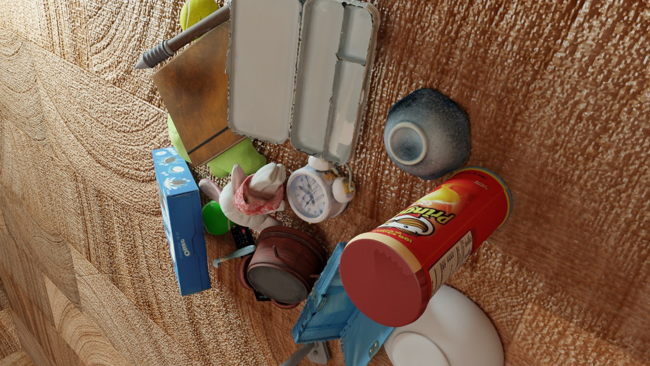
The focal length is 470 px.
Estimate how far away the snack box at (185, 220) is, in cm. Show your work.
Edge pixels: (171, 147), (195, 293)
Real span: about 27.4 cm
Span in pixels = sqrt((195 - 171)^2 + (293 - 147)^2) = 148 px
Depth = focal length * real span / span in pixels = 470 * 27.4 / 148 = 87.0 cm
